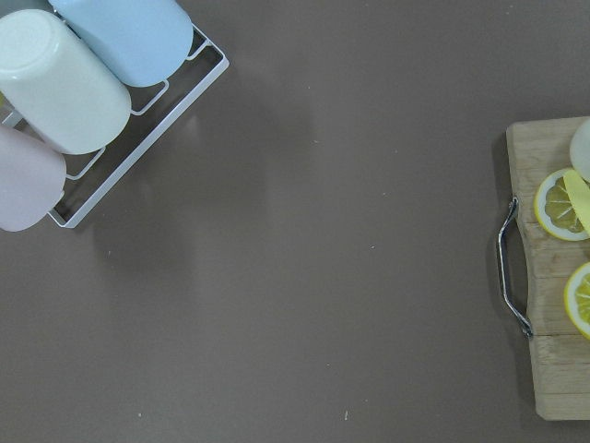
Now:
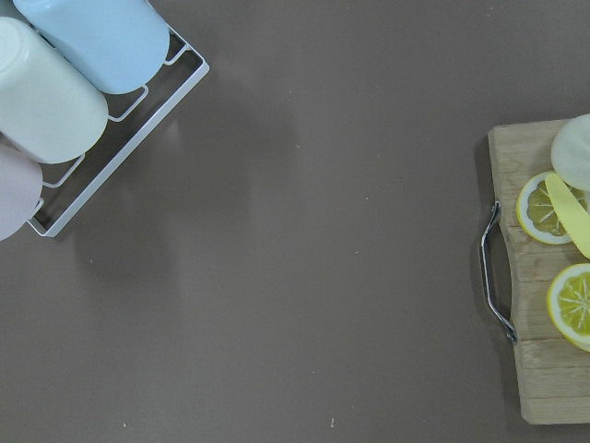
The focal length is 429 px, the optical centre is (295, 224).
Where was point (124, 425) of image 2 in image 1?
[141, 414]
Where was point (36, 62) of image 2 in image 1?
[65, 54]
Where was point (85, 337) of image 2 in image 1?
[103, 327]
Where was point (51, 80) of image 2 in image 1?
[78, 72]
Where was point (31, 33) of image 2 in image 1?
[61, 25]
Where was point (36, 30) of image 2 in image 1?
[63, 21]
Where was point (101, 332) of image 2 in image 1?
[119, 322]
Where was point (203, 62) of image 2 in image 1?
[223, 57]
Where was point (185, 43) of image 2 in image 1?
[206, 39]
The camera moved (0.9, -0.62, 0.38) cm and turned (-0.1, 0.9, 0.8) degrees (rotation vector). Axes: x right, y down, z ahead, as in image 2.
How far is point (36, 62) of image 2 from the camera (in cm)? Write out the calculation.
Same point in image 1: (65, 54)
Lens distortion: small
With the camera's turn undone = (65, 54) rotated by (0.1, -0.9, -0.8) degrees = (54, 55)
Shift in x = 54 − 36 = 18 px
Pixels from centre = 54 − 295 = -241 px
Depth = (focal length × move right − pixels from centre × move ahead) ÷ shift = (429 × 0.9 − (-241) × 0.38) ÷ 18 = (386.1 − (-91.58)) ÷ 18 = 477.68 ÷ 18 = 26.5 cm
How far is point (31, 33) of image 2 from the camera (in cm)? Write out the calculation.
Same point in image 1: (61, 25)
Lens distortion: small
With the camera's turn undone = (61, 25) rotated by (0.1, -0.9, -0.8) degrees = (49, 26)
Shift in x = 49 − 31 = 18 px
Pixels from centre = 49 − 295 = -246 px
Depth = (focal length × move right − pixels from centre × move ahead) ÷ shift = (429 × 0.9 − (-246) × 0.38) ÷ 18 = (386.1 − (-93.48)) ÷ 18 = 479.58 ÷ 18 = 26.6 cm
